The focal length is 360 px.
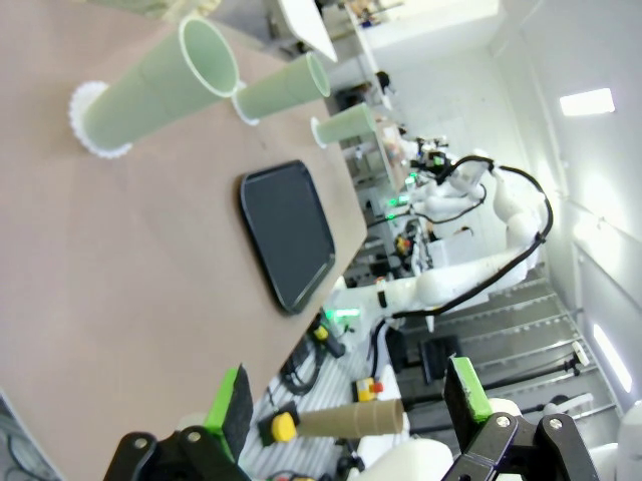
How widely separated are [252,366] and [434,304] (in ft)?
2.297

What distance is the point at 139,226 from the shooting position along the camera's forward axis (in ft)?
1.240

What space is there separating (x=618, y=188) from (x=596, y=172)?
0.380 m

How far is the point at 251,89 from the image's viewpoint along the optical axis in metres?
0.631

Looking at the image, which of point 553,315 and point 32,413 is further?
point 553,315

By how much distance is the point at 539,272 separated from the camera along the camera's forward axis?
15.732 feet

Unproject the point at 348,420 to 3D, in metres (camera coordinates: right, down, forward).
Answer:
(0.063, 0.399, 0.777)

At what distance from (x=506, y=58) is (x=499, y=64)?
315 millimetres

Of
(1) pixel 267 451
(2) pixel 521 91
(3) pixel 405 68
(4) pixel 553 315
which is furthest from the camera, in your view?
(3) pixel 405 68

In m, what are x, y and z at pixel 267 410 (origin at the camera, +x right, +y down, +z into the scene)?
(-0.118, 0.358, 0.742)

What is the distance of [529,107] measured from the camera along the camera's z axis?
3.892 m

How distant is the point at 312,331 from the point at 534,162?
4625 mm

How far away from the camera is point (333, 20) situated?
3.587 m

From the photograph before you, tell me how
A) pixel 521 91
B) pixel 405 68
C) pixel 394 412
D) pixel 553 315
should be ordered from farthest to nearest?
pixel 405 68, pixel 553 315, pixel 521 91, pixel 394 412

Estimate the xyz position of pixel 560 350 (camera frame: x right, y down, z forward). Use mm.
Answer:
(3026, 1311, 3825)

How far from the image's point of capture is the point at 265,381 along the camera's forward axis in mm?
527

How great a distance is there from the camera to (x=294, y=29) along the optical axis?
3.857 ft

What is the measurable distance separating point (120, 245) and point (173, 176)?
13.5cm

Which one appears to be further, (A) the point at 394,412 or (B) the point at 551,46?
(B) the point at 551,46

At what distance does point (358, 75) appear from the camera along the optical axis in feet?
13.753

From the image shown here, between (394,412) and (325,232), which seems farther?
(325,232)

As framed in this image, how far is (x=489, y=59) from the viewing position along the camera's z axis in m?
4.298

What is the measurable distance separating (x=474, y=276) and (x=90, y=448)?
3.333ft
